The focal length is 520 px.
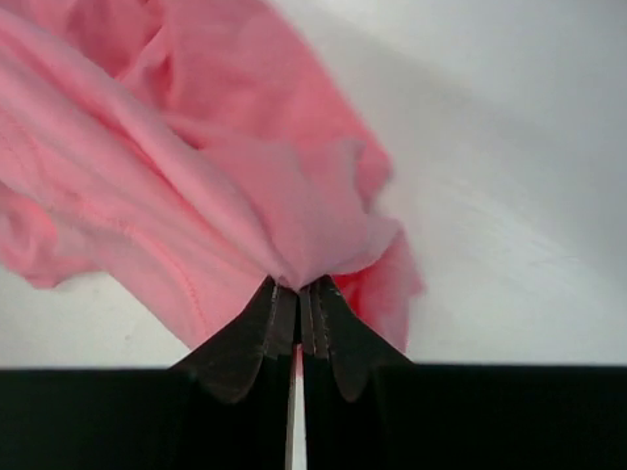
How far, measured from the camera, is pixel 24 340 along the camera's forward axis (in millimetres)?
341

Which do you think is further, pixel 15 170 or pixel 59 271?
pixel 59 271

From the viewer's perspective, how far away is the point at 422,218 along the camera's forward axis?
30.6 centimetres

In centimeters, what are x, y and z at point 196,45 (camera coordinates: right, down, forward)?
(-6.4, -10.3, 27.6)

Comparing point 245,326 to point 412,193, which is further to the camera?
point 412,193

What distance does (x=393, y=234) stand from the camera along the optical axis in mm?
304

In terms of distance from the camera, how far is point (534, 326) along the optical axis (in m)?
0.31

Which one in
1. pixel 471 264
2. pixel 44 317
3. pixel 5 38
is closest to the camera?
pixel 5 38

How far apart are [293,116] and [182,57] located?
0.07 m

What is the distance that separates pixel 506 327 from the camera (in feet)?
1.04

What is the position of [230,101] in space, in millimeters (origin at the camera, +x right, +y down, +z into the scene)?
(-46, -74, 283)

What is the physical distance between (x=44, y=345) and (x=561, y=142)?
1.136 feet

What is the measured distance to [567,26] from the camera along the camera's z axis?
279mm

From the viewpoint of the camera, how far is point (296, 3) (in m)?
0.29

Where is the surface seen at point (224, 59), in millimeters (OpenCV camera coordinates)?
(-49, -96, 279)

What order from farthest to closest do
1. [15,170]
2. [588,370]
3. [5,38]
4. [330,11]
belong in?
[330,11]
[15,170]
[5,38]
[588,370]

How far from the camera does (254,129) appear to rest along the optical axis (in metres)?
0.28

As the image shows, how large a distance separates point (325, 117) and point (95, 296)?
0.19 metres

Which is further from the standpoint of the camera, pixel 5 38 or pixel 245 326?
pixel 5 38

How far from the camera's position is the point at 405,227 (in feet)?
1.01

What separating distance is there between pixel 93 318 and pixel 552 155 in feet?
0.98

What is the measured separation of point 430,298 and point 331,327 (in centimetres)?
22.7

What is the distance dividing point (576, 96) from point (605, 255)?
0.09 m
